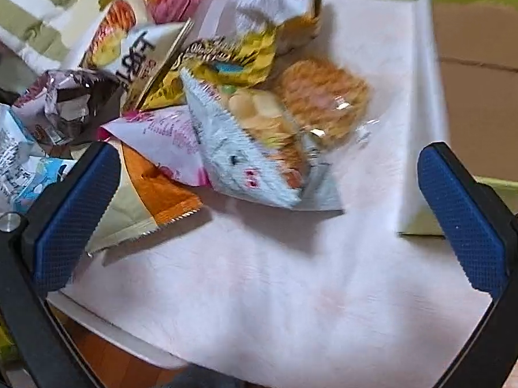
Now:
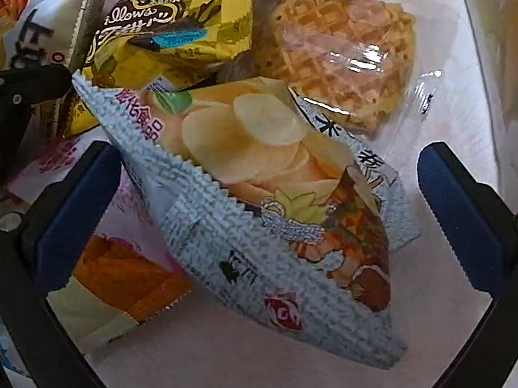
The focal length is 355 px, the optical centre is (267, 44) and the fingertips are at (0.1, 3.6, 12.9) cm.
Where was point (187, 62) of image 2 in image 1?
[232, 82]
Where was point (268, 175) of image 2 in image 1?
[260, 127]
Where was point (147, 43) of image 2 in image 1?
[213, 66]
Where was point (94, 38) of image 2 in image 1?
[179, 58]
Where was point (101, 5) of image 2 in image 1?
[184, 40]
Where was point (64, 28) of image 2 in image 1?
[161, 48]
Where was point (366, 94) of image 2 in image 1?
[326, 123]
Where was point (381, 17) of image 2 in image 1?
[348, 82]
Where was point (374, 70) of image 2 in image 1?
[335, 111]
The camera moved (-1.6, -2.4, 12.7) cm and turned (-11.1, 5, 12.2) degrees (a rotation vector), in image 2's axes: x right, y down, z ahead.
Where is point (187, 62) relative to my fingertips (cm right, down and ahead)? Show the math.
Match in image 1: (232, 82)
Lens distortion: small
With the camera's turn undone = (232, 82) rotated by (11.1, -5, -12.2) degrees = (202, 23)
Parallax in y = 23 − 62 = -39 px
Pixels from centre = 23 − 44 = -21 px
Depth = (focal length × move down − pixels from centre × move ahead) ÷ parallax = (355 × (-2.4) − (-21) × 12.7) ÷ (-39) = (-852 − (-266.7)) ÷ (-39) = -585.3 ÷ (-39) = 15.0 cm
Right of the camera = (x − centre x) × depth ÷ focal length = (187 − 267) × 15.0 ÷ 355 = -3.4 cm
Down from the camera = (y − centre y) × depth ÷ focal length = (62 − 44) × 15.0 ÷ 355 = 0.8 cm
Offset = (right, down, depth) − fingertips = (-3.4, 0.8, 15.0) − (0.1, 3.6, 12.9) = (-3.5, -2.8, 2.1) cm
Between the fingers? no
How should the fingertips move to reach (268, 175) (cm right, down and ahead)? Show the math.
Match in image 1: (260, 127)
Lens distortion: small
With the camera's turn undone = (260, 127) rotated by (11.1, -5, -12.2) degrees = (240, 60)
Parallax in y = 60 − 175 = -115 px
Pixels from centre = 60 − 44 = 16 px
Depth = (focal length × move down − pixels from centre × move ahead) ÷ parallax = (355 × (-2.4) − 16 × 12.7) ÷ (-115) = (-852 − 203.2) ÷ (-115) = -1055.2 ÷ (-115) = 9.2 cm
Right of the camera ≈ 0.0 cm
Down from the camera ≈ 3.6 cm
Offset = (right, down, depth) − fingertips = (0.0, 3.6, 9.2) − (0.1, 3.6, 12.9) = (-0.1, 0.0, -3.7) cm
Between the fingers? maybe
